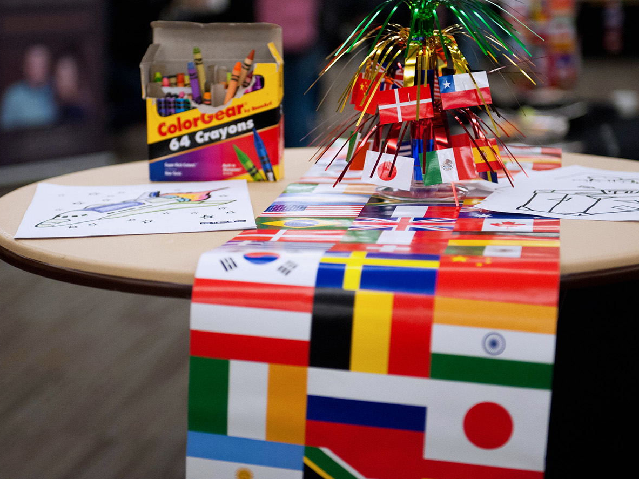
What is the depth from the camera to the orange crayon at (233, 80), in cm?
105.1
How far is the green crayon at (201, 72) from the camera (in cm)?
105.5
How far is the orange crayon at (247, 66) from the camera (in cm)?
105.5
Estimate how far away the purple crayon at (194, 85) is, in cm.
105.2
